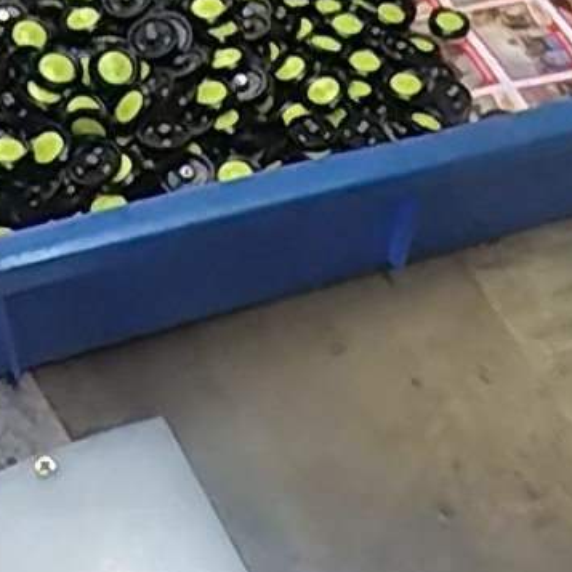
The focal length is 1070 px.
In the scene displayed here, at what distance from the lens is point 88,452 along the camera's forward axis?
13.87 inches

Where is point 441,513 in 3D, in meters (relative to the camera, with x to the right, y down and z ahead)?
(0.052, 0.077, 0.356)

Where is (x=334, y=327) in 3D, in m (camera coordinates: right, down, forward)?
(0.018, 0.016, 0.403)

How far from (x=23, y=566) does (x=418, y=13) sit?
1.037 ft

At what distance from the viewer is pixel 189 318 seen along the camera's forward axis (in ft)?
1.290

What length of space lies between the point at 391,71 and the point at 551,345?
138 mm

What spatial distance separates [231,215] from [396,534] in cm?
11.9

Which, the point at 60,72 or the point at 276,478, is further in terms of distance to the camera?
the point at 60,72

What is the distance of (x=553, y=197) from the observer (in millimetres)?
424

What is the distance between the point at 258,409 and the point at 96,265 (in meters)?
0.085

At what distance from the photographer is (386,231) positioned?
38.8 centimetres

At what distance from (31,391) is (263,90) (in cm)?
14.8

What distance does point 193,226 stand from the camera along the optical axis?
33.2 cm

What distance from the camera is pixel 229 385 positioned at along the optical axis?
1.257 feet

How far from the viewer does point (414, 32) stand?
19.65 inches

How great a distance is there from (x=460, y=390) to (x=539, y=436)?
0.033m

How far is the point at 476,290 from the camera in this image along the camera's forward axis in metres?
0.419

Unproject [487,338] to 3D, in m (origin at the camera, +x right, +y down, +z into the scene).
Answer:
(0.077, 0.020, 0.406)

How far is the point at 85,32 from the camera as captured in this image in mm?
428

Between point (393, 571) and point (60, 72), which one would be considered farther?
point (60, 72)
